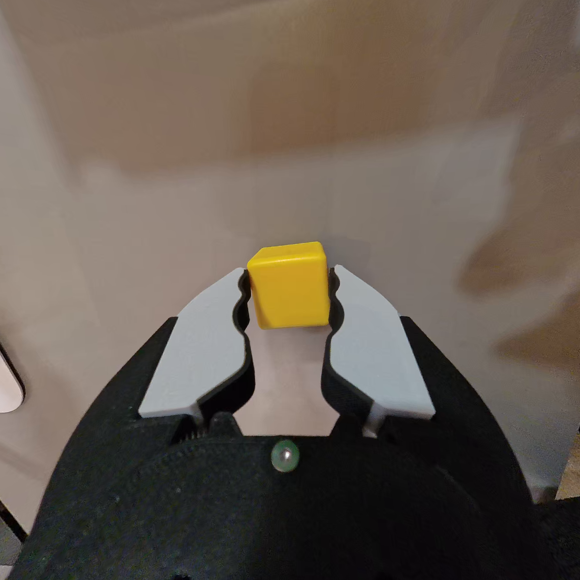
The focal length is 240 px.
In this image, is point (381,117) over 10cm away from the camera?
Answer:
Yes.
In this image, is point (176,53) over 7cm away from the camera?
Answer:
Yes.
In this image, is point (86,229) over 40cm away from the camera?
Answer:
No.
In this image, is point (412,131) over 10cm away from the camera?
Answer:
Yes.
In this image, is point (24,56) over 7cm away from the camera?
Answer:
Yes.
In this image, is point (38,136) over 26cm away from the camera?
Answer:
No.
